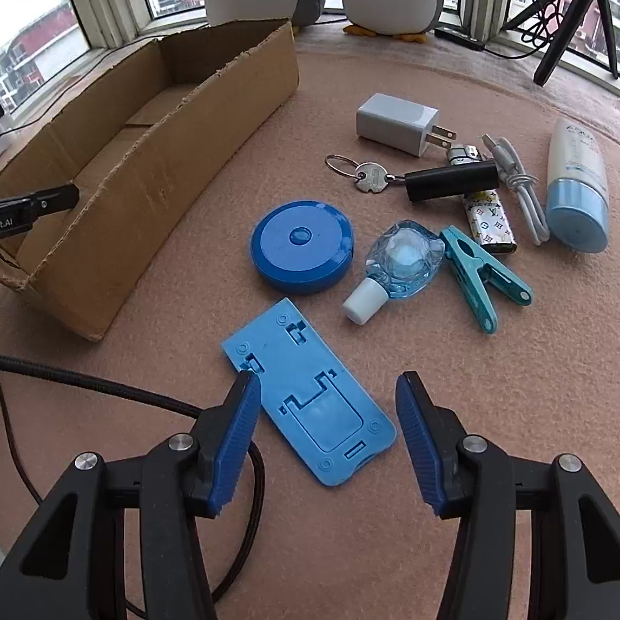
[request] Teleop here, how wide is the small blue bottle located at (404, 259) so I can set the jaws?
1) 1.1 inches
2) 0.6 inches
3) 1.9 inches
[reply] 1
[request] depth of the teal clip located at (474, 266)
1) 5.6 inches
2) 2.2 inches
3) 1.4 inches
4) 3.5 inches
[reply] 1
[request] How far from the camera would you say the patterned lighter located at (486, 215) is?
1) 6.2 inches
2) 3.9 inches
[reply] 1
